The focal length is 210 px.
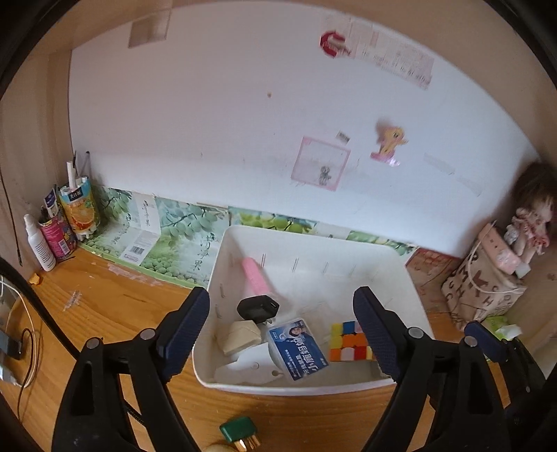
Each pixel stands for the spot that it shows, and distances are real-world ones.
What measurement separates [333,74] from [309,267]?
0.323 metres

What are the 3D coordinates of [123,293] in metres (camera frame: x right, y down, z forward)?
(-0.267, 0.105, 0.285)

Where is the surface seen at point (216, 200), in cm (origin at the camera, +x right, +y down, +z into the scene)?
(-10.5, -5.5, 35.0)

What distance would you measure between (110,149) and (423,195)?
58.4cm

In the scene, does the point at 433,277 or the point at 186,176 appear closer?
the point at 186,176

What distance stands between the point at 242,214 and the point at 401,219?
0.925ft

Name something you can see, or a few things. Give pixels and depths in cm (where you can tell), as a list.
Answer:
- black plug (257, 307): 26.8 cm
- green plug (240, 431)
- beige block (240, 337): 25.7 cm
- patterned bag (484, 288)
- white bin (222, 264): 30.9 cm
- doll (529, 222)

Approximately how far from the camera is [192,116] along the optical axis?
0.267 m

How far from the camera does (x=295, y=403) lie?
21.4 centimetres

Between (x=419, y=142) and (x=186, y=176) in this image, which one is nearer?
(x=419, y=142)

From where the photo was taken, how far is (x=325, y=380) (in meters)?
0.231

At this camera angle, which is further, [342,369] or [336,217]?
[336,217]

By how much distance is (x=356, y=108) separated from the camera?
241 mm

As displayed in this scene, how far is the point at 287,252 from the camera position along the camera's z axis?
0.370 meters

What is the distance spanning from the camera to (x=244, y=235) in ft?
1.148

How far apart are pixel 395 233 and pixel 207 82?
0.398m

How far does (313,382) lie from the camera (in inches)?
8.72

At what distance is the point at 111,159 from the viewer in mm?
311
